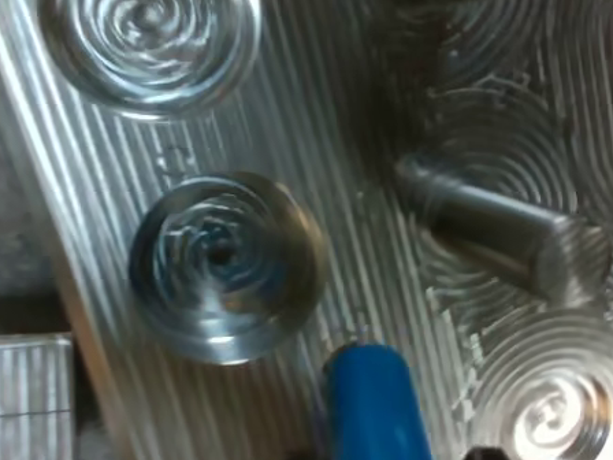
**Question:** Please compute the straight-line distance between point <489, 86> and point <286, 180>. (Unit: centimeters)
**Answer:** approx. 4.9 cm

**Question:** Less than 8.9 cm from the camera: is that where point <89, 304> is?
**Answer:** no

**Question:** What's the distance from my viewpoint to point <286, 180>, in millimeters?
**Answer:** approx. 174 mm

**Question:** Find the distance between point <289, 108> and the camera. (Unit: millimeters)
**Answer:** approx. 171 mm

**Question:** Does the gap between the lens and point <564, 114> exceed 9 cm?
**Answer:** yes

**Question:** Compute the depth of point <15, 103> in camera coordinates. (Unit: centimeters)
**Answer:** approx. 16.0 cm

